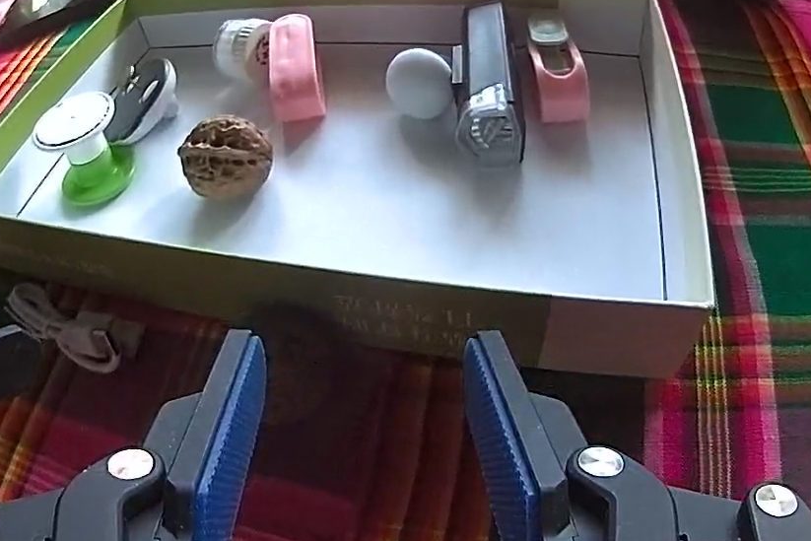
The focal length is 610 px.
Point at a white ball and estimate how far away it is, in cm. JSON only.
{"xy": [420, 74], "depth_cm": 21.1}
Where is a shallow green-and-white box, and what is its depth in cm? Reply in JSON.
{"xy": [578, 251], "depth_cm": 17.3}
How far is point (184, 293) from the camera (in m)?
0.167
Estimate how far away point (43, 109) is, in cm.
23.1
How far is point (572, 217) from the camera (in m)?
0.182
